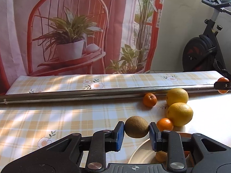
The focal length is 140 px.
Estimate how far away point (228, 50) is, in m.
1.126
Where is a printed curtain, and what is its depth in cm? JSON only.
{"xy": [73, 21], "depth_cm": 49.6}
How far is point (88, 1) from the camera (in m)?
0.491
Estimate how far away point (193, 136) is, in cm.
8.9
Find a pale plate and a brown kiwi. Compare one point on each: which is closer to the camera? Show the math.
Pale plate: pixel (142, 154), depth ≈ 22.3 cm
Brown kiwi: pixel (136, 126), depth ≈ 14.0 cm
Comparison: 14.0 < 22.3
Closer: brown kiwi
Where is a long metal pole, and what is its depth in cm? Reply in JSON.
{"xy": [82, 94], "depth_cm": 32.4}
